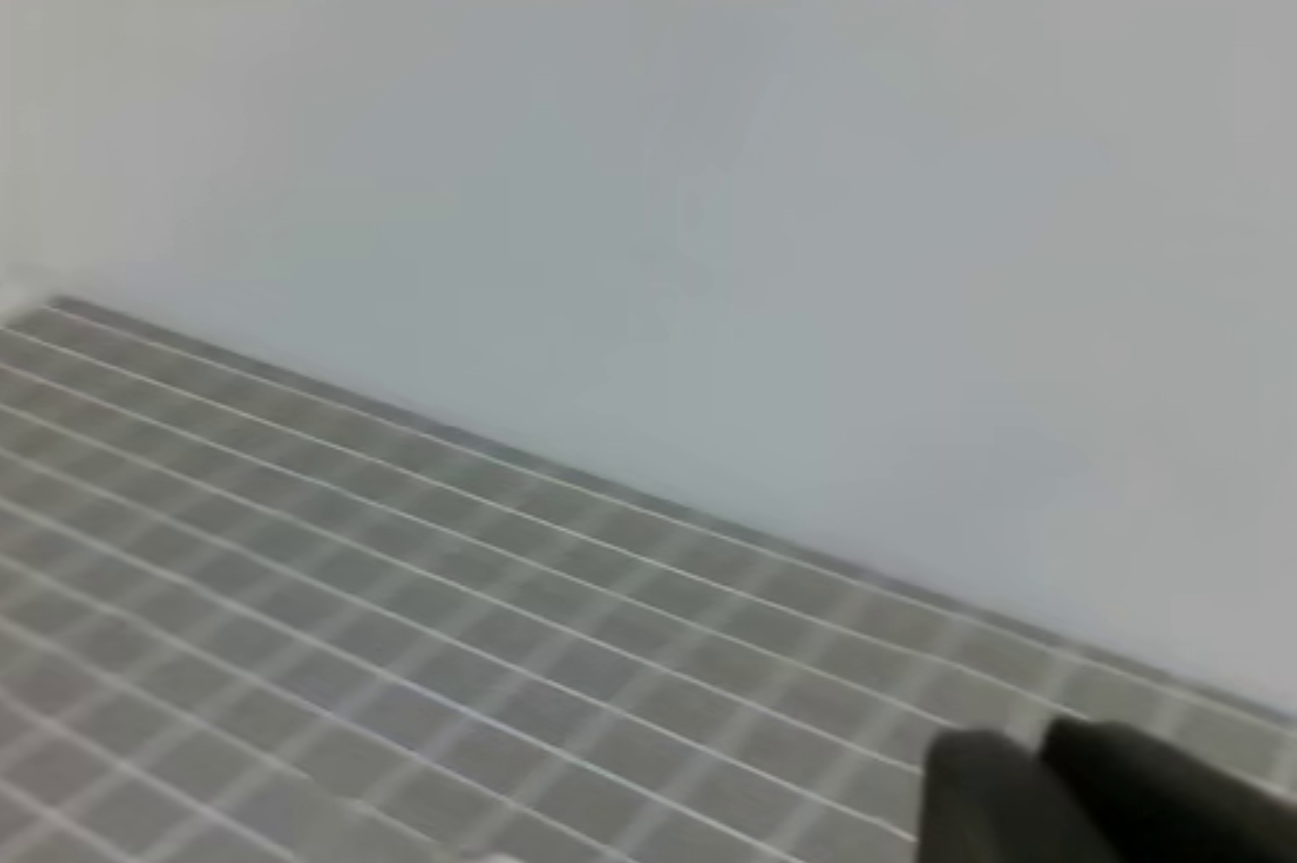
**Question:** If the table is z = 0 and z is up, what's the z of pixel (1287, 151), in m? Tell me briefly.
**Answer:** Its height is 0.210 metres.

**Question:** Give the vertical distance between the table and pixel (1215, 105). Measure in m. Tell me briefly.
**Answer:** It's 0.221 metres up.

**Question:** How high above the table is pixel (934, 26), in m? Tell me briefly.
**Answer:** It's 0.233 metres up.

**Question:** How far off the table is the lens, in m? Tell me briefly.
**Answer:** It's 0.380 metres up.

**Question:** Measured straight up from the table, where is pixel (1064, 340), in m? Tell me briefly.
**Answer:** Its height is 0.126 metres.

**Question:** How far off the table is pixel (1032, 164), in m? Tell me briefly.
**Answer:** It's 0.190 metres up.

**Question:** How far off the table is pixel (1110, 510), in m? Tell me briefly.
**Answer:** Its height is 0.059 metres.

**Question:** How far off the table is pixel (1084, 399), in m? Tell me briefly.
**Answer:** It's 0.104 metres up.

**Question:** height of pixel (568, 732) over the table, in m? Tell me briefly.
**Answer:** Its height is 0.000 metres.

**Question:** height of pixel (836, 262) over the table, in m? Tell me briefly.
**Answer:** It's 0.136 metres up.

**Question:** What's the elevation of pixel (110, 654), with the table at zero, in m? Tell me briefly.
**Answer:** It's 0.000 metres up.

